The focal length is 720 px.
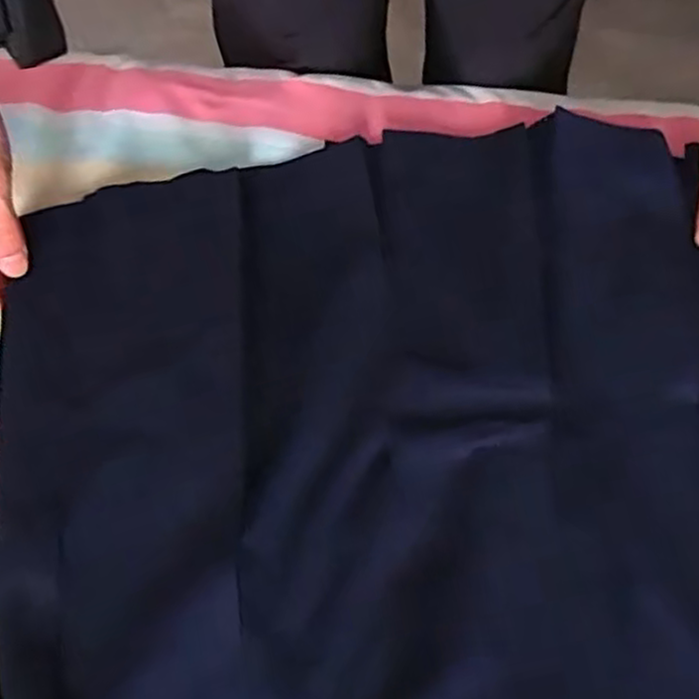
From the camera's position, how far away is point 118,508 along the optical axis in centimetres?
36.6

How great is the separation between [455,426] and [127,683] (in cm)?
19.0

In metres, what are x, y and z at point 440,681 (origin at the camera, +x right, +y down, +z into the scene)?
(0.043, 0.148, 0.329)

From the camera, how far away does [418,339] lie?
40.9 centimetres

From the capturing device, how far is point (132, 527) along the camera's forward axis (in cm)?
36.1

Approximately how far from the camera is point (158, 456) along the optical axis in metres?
0.377

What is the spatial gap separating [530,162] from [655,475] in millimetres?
211

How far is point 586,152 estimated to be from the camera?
0.434 meters

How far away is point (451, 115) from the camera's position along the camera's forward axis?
49.3 centimetres

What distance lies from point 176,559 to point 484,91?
0.365 m

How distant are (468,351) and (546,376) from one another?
46 millimetres

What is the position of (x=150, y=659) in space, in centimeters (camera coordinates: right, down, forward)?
(-8.5, 13.5, 33.6)

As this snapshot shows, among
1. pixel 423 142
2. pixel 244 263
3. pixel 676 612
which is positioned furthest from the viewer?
pixel 423 142

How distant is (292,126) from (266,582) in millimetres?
301

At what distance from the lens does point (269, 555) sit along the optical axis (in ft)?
1.181

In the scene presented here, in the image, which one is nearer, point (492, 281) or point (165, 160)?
point (492, 281)

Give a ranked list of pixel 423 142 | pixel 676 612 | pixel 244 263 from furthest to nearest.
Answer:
pixel 423 142, pixel 244 263, pixel 676 612

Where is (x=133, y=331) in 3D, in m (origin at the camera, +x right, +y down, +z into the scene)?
(-0.114, -0.012, 0.408)

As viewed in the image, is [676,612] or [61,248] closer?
[676,612]

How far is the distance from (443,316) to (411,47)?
0.319 meters

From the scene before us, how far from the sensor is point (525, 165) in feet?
1.468

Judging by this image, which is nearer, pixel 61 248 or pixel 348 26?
pixel 61 248

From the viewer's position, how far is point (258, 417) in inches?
15.20
